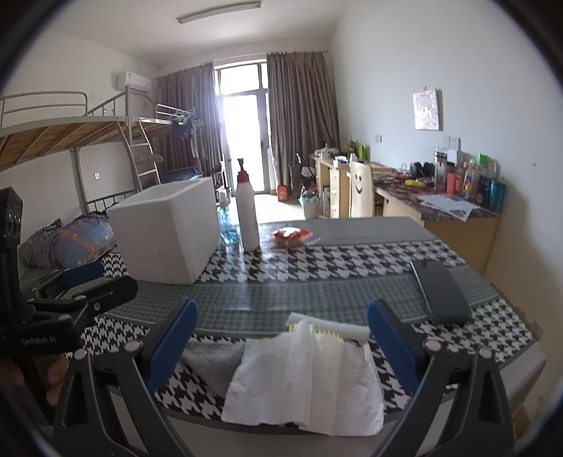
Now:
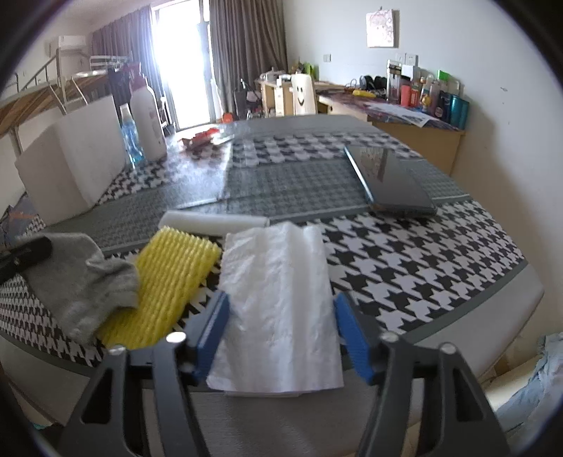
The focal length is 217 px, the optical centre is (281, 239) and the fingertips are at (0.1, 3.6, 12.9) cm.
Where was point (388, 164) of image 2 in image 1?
[442, 279]
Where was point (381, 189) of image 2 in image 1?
[436, 303]
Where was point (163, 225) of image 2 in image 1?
[291, 324]
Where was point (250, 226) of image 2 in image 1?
[361, 335]
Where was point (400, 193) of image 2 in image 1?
[449, 305]
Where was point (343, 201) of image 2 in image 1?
[412, 313]
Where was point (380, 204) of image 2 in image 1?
[436, 316]
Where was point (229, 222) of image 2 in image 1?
[345, 330]
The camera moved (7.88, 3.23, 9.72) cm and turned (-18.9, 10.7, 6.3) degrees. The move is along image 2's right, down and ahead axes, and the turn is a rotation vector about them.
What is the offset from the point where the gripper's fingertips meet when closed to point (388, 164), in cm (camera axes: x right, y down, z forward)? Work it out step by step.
In image 1: (442, 279)
Lens distortion: too large to triangulate
Depth by eye ≈ 24.1 cm
Right of the camera ≈ 13.8 cm
Down from the camera ≈ -9.6 cm
Offset = (right, down, depth) - fingertips = (13.8, -9.6, 24.1) - (0.1, 3.6, 12.9) = (13.7, -13.2, 11.2) cm
Between the fingers? no
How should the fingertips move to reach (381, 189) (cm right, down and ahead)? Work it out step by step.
In image 1: (436, 303)
Lens distortion: too large to triangulate
Depth by eye ≈ 19.9 cm
Right of the camera ≈ 10.1 cm
Down from the camera ≈ -5.1 cm
Offset = (right, down, depth) - fingertips = (10.1, -5.1, 19.9) - (0.1, 3.6, 12.9) = (10.0, -8.7, 7.0) cm
Between the fingers? no
